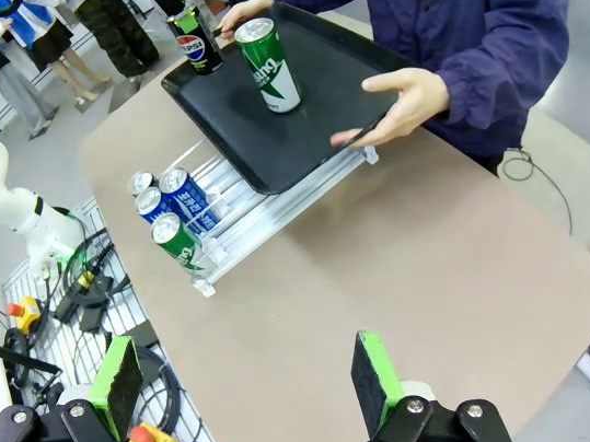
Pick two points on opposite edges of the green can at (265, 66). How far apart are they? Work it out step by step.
Physical span: about 5.1 cm
Endpoints: (252, 73), (285, 58)
Span in pixels = sqrt((285 - 252)^2 + (73 - 58)^2) = 36 px
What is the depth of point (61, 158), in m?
3.136
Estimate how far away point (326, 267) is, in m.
0.599
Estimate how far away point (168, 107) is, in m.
0.991
